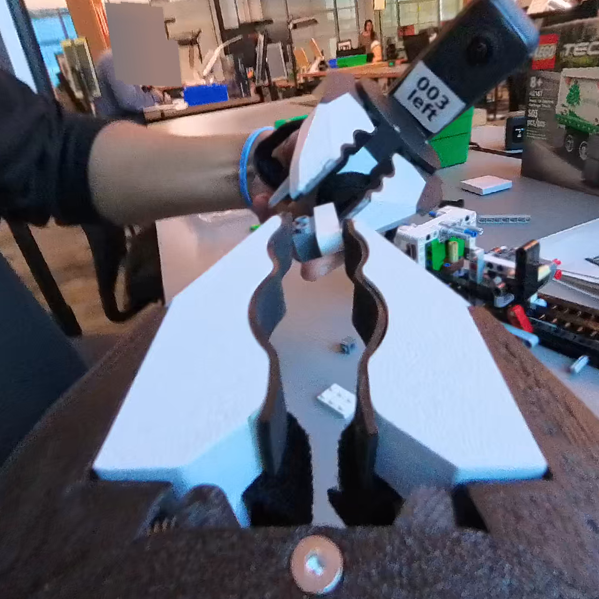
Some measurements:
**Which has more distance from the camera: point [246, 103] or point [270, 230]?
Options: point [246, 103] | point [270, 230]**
point [246, 103]

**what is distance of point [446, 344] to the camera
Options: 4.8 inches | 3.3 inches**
3.3 inches

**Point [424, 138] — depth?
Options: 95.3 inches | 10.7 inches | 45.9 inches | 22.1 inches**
10.7 inches

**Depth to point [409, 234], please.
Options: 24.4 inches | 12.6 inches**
12.6 inches

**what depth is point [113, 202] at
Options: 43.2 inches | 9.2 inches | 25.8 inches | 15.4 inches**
15.4 inches

